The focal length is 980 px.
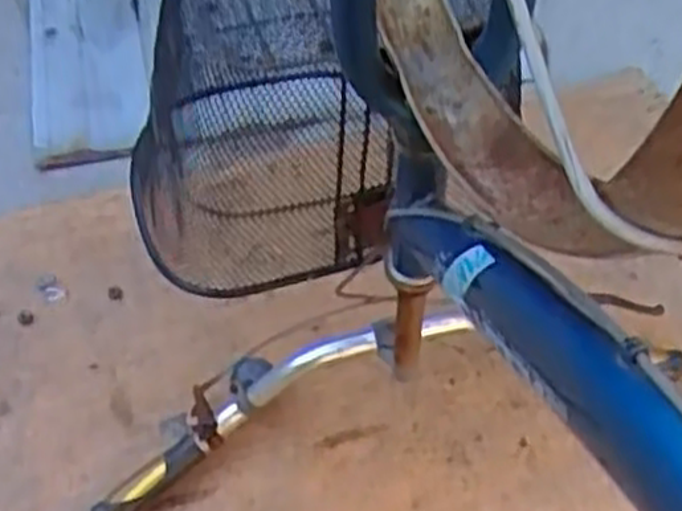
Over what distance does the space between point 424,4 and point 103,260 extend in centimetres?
56.5

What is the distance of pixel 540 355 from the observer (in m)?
0.45

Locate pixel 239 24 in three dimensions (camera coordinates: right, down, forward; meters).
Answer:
(-0.086, -0.195, 0.819)

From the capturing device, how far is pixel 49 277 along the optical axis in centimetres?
102.8

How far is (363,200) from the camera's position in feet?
2.51

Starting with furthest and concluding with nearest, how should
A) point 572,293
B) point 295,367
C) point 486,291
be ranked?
point 295,367, point 486,291, point 572,293

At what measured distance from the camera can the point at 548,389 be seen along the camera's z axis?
43.9 centimetres

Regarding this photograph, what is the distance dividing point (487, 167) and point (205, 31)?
1.372 feet

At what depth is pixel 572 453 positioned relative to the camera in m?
0.91

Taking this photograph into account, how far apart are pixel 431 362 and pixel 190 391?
0.23 meters

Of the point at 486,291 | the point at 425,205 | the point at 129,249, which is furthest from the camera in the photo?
the point at 129,249

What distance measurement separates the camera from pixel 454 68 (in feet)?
1.80

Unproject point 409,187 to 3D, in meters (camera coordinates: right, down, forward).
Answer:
(0.045, -0.044, 0.631)

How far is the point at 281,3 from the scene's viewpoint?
0.78m

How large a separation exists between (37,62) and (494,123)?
0.88m

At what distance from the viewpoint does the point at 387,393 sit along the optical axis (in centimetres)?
94.4

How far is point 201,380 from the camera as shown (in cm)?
94.8

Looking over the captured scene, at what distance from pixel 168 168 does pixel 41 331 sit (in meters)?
0.30

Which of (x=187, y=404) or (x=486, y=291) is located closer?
(x=486, y=291)

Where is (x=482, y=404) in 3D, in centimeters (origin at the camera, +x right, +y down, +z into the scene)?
(13.7, 14.3, 94.8)

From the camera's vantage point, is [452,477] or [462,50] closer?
[462,50]

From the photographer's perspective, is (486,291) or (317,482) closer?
(486,291)

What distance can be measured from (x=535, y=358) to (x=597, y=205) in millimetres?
192
